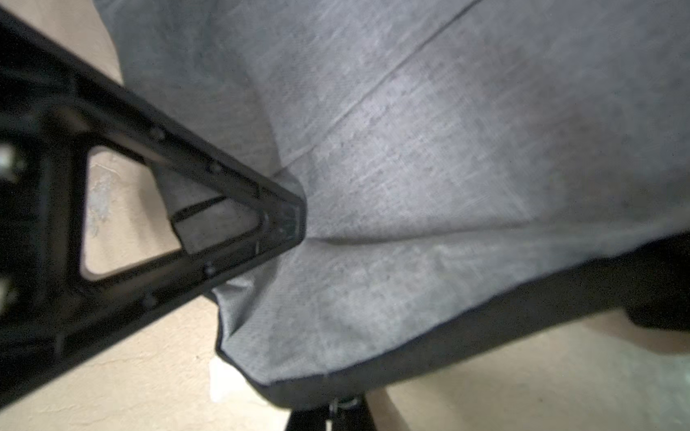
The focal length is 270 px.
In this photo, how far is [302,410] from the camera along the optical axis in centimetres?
7.1

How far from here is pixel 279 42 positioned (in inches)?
3.84

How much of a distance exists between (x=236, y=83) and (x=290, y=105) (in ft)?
0.080

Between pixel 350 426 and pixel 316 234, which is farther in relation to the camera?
pixel 316 234

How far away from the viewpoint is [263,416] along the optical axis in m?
0.104

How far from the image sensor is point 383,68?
0.276 ft

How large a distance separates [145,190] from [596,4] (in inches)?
6.91

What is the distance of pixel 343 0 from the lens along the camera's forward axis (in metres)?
0.089

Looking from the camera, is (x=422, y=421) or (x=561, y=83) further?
(x=422, y=421)

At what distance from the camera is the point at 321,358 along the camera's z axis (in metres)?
0.082

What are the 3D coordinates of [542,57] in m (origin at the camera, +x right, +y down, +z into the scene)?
(0.050, -0.037, 0.072)

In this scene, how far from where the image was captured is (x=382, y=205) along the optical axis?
84mm

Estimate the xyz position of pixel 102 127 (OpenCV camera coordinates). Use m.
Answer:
(-0.051, -0.017, 0.054)

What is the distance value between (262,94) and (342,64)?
0.032m

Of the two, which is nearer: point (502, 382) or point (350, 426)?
point (350, 426)

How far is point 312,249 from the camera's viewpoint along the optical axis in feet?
0.302

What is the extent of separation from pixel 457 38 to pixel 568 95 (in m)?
0.031

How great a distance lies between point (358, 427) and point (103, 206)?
15.7 centimetres

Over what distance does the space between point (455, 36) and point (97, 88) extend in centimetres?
8.7

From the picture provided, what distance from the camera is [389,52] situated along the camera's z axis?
0.274 ft

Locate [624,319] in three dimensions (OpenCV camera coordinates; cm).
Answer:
(8.0, 2.8, 8.3)
